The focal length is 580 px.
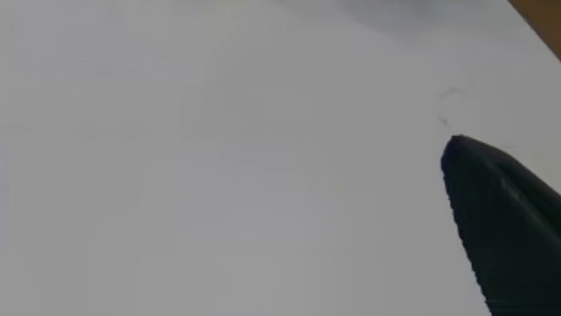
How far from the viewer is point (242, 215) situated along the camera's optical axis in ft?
1.001

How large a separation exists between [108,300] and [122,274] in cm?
1.6

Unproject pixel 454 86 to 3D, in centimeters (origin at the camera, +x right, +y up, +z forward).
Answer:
(11.9, 5.0, 43.5)

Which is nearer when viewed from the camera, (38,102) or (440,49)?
(38,102)

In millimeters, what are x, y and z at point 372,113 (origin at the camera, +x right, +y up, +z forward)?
(58, 29, 395)

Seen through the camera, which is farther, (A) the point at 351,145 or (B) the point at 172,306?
(A) the point at 351,145

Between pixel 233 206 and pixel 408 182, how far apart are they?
0.105 metres

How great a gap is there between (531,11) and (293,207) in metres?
2.288

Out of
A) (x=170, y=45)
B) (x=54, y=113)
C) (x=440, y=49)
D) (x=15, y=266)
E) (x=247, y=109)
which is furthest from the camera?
(x=440, y=49)

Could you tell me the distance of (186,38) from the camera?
0.431 metres

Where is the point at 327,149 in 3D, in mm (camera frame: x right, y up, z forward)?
(27, 5, 358)

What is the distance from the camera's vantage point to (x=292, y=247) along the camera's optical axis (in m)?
0.294

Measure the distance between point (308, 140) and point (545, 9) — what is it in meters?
2.274

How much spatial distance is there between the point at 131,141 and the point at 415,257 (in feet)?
0.549

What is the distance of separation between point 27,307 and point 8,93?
0.166 meters

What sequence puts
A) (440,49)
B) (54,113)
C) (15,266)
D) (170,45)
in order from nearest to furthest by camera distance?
(15,266)
(54,113)
(170,45)
(440,49)

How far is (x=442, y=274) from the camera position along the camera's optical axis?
300 mm

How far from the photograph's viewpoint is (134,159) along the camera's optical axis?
1.056 feet

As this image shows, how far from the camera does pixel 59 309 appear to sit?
241 mm

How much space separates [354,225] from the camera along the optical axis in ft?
1.028

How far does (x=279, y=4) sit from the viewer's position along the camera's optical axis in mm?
492

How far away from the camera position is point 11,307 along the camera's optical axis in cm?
23.6

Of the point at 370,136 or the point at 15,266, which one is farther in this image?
the point at 370,136
